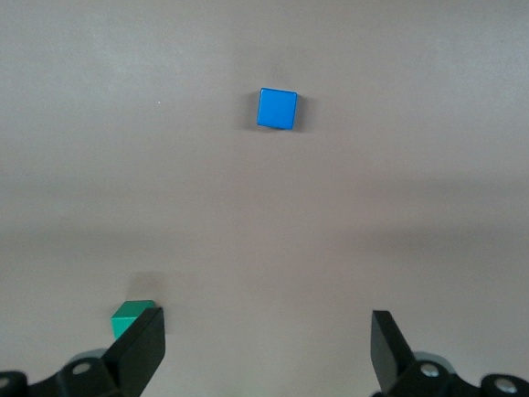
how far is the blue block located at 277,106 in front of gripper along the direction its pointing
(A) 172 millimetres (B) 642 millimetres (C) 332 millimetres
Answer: C
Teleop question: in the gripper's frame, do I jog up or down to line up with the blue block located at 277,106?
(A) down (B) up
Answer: B
